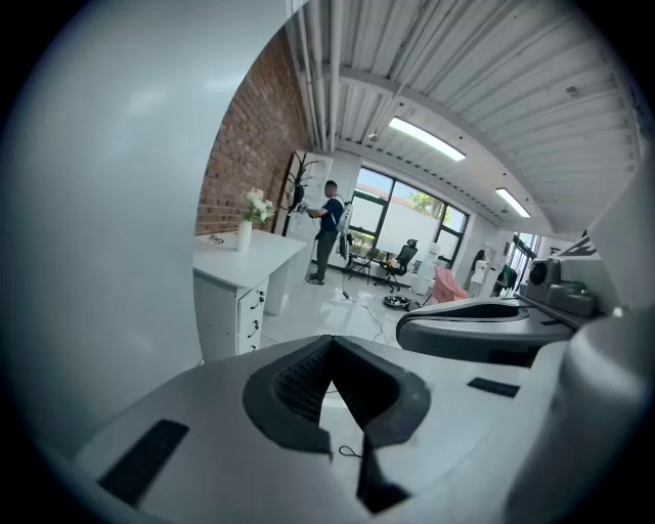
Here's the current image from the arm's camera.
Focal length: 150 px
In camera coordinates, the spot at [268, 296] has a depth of 1.4 meters.
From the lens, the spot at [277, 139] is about 1.4 meters away.
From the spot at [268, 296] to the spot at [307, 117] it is 2.6 meters.
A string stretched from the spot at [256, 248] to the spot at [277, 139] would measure 1.4 meters.
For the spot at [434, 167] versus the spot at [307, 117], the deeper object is the spot at [434, 167].
